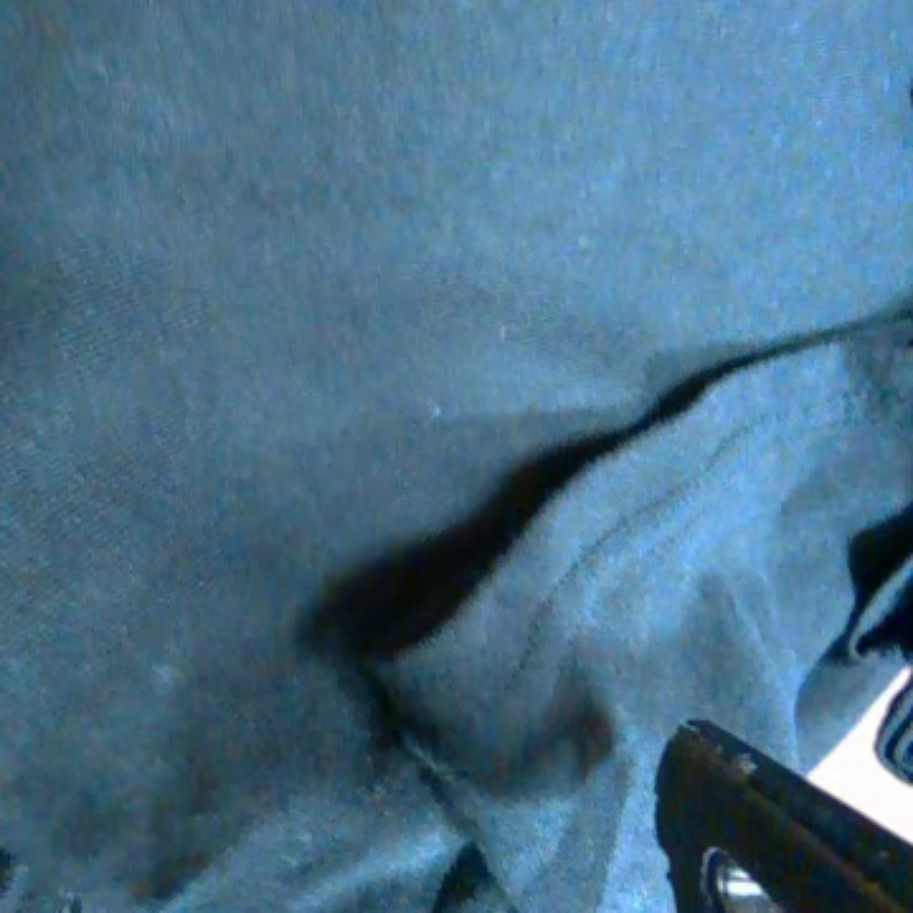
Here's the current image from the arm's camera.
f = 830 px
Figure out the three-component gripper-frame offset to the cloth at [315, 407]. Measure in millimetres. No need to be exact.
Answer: 2 to the left, then 35 up, then 20 forward
